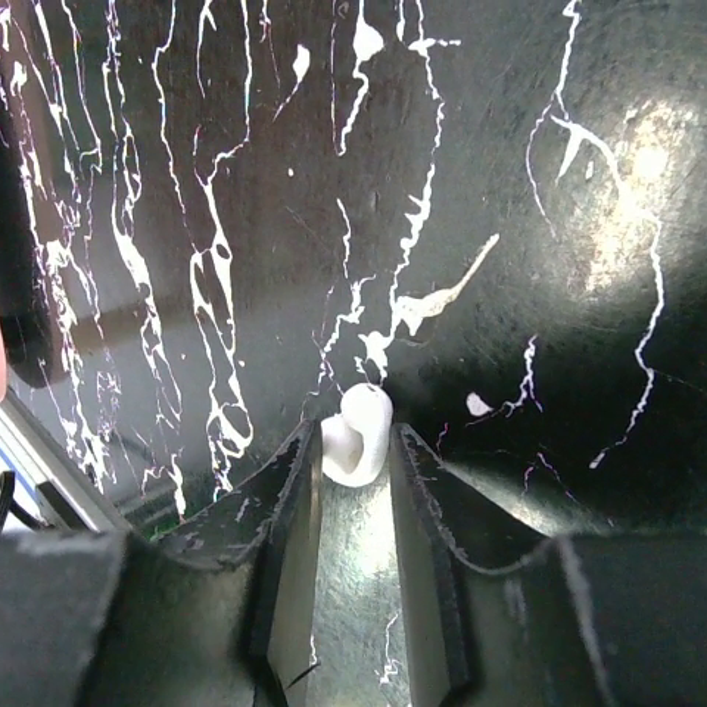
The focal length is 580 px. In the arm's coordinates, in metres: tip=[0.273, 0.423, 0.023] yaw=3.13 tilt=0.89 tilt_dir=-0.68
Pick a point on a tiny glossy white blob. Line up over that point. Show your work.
Tiny glossy white blob: at (354, 435)
Going straight down, the gripper lands at: (364, 430)
Offset right in the image: about -0.003 m
Offset up in the image: about -0.003 m
Image right, in the arm's axes = (cos(yaw), sin(yaw)) = (cos(3.13), sin(3.13)) = (-1.000, 0.012)
Image up, in the arm's axes = (-sin(yaw), cos(yaw)) = (-0.012, -1.000)
Move = offset right * image right + offset up * image up = -0.003 * (-1.000, 0.012) + (-0.003) * (-0.012, -1.000) = (0.003, 0.003) m
Target = tip + move = (0.273, 0.423) + (0.003, 0.003) = (0.276, 0.426) m
Distance to move = sqrt(0.003^2 + 0.003^2) = 0.004 m
Lined up before the move (within 0.02 m)? 0.004 < 0.02, so yes
